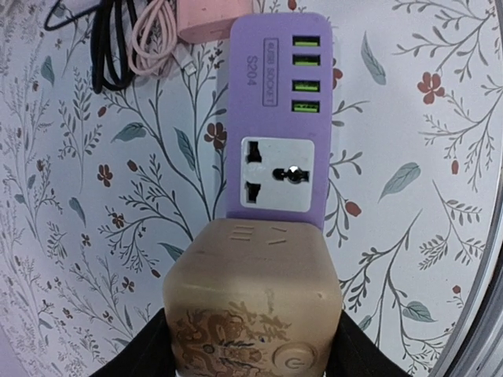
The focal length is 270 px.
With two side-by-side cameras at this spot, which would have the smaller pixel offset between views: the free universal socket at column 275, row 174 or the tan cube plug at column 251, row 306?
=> The free universal socket.
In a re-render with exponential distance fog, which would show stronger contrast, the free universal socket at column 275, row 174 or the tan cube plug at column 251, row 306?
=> The tan cube plug.
